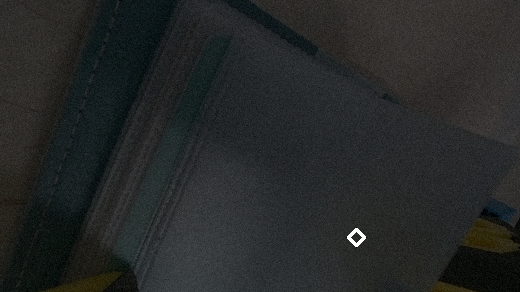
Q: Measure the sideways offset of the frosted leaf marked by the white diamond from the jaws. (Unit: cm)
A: right 2.7 cm
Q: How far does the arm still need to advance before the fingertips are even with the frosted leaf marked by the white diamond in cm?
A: approx. 0.8 cm
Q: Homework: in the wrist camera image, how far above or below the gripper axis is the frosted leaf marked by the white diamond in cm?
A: up 1.1 cm
